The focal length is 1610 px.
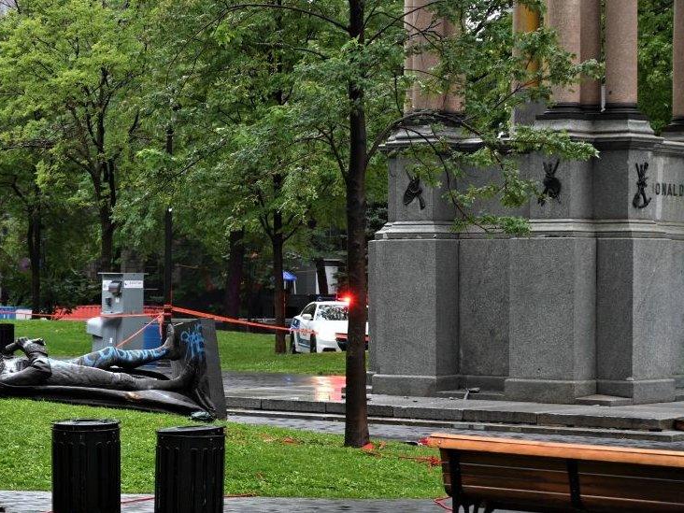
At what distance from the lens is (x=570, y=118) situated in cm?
2439

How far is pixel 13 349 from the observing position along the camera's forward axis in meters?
19.2

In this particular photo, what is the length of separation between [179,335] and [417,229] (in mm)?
6519

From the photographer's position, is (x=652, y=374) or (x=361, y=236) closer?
(x=361, y=236)

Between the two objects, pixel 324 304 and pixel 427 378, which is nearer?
pixel 427 378

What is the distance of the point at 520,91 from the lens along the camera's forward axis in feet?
60.8

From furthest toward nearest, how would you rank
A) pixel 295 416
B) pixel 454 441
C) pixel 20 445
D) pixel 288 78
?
pixel 295 416 > pixel 288 78 > pixel 20 445 > pixel 454 441

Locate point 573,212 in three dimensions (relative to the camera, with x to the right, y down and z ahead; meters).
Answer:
(3.43, -0.65, 24.04)

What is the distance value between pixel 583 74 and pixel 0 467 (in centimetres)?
866

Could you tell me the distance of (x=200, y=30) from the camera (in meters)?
18.0

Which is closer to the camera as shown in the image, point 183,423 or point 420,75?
point 183,423

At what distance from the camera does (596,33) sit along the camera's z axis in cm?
2509

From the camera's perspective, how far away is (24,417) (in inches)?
669

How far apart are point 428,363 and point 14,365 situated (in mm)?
7501

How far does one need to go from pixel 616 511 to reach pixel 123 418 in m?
8.73

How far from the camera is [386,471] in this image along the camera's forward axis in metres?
15.3

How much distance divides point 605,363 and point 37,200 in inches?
1334

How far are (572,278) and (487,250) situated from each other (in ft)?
5.93

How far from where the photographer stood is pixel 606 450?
9846 mm

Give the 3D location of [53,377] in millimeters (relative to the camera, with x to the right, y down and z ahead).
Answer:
(-3463, 1448, 19298)

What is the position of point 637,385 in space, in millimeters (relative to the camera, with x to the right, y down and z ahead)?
(4361, 1902, 23892)

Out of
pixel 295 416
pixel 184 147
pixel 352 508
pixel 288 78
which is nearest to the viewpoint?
pixel 352 508

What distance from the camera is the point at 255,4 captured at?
17561 mm
